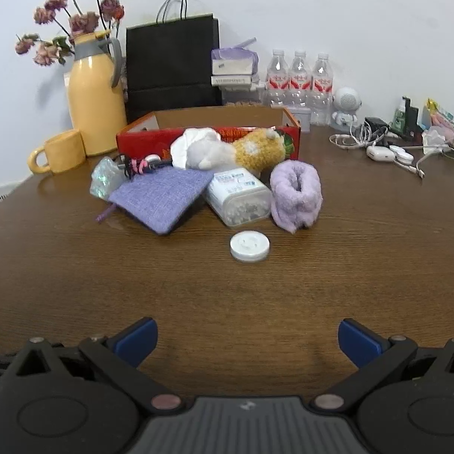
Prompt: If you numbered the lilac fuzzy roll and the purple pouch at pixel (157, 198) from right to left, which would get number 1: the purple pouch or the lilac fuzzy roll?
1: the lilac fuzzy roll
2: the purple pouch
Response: 1

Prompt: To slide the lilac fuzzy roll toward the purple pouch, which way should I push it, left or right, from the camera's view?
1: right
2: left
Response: 2

